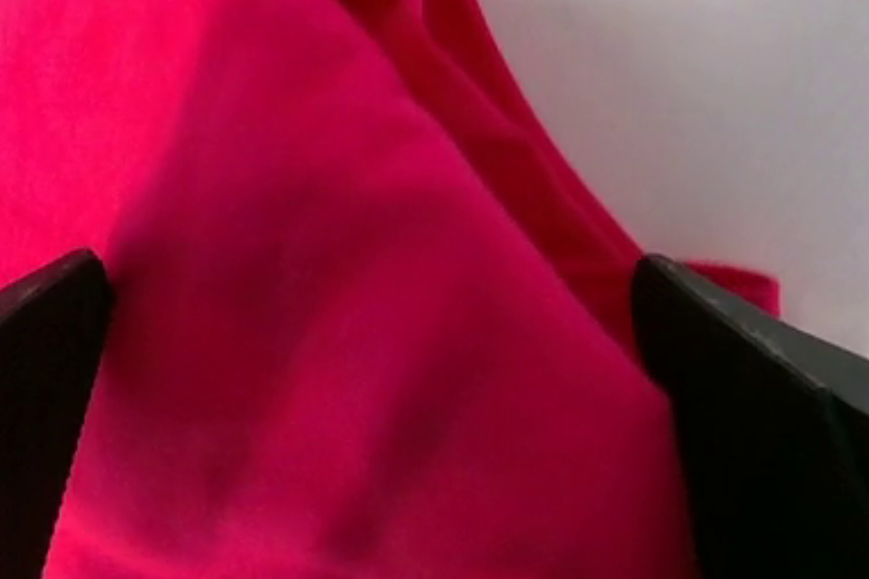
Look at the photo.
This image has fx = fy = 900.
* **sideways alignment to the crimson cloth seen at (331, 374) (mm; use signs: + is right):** -4
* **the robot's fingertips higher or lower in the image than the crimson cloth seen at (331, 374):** higher
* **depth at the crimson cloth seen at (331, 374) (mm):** 126
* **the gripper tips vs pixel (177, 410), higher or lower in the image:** higher
